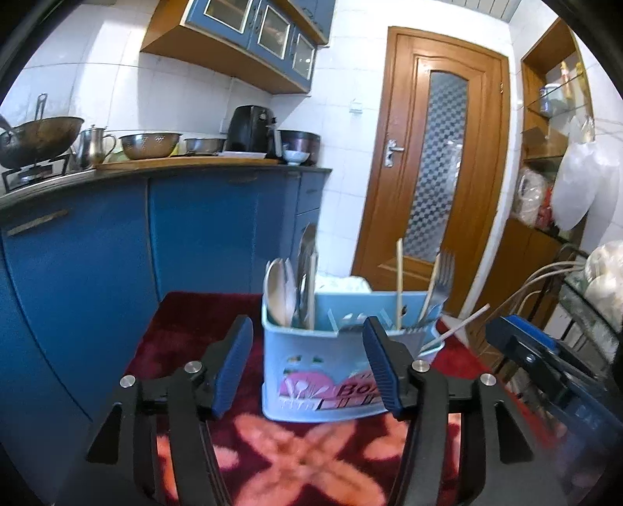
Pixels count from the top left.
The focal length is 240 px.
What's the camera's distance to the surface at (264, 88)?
~1314 mm.
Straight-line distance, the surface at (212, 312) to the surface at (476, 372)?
~479 mm.
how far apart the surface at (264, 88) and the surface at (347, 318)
~1667 mm.
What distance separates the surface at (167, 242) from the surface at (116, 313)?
~235 mm.
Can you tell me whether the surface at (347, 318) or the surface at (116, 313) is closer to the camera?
The surface at (347, 318).
